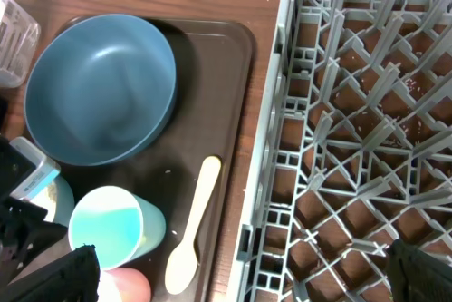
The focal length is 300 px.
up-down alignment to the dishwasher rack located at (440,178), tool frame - 7 cm down
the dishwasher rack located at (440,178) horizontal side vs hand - right
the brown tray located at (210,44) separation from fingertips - 36 cm
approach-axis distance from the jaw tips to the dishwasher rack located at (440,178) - 20 cm
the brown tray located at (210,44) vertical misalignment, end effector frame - 5 cm up
